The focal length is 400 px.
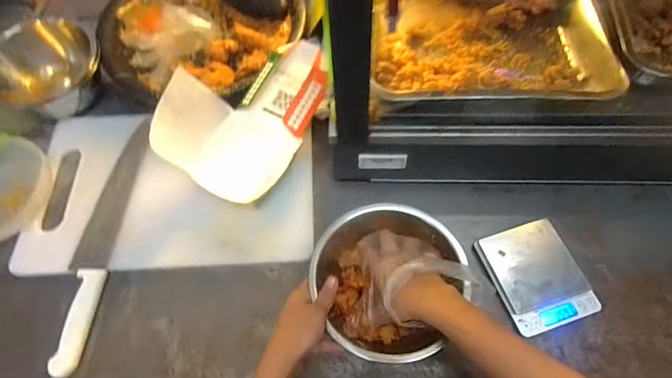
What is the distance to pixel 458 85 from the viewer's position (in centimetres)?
43.6

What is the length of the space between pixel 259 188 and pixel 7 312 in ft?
1.318

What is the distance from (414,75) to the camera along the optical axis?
46.4cm

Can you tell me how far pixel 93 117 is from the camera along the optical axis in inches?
25.05

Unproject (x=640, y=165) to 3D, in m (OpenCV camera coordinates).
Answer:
(0.488, -0.038, 0.636)

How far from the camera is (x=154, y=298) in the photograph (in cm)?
50.0

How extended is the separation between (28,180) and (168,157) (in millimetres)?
288

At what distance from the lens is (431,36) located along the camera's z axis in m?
0.516

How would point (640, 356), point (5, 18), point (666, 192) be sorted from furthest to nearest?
point (5, 18) → point (666, 192) → point (640, 356)

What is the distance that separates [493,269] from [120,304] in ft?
1.544

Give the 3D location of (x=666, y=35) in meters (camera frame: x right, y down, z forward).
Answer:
(0.413, -0.193, 0.496)

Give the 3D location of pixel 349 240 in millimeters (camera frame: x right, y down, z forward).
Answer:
(18, 67, 511)

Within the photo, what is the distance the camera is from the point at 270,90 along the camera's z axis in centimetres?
56.6

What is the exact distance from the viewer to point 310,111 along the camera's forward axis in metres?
0.545

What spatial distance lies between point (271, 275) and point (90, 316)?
8.93 inches

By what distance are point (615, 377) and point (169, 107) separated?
0.604 meters

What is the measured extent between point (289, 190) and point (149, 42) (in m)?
0.292

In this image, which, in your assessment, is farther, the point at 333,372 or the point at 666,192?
the point at 666,192

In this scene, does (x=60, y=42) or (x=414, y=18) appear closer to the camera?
(x=414, y=18)

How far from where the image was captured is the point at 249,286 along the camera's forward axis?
19.95 inches

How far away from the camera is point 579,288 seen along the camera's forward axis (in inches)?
18.89

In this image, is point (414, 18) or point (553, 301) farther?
point (414, 18)

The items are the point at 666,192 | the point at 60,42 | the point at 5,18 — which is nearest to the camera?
the point at 666,192
